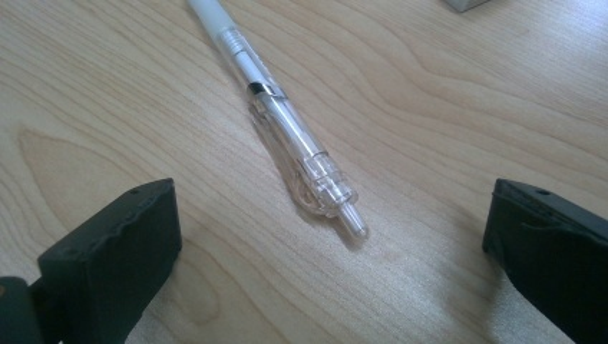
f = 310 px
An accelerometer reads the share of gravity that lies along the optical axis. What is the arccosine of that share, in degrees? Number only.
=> 27
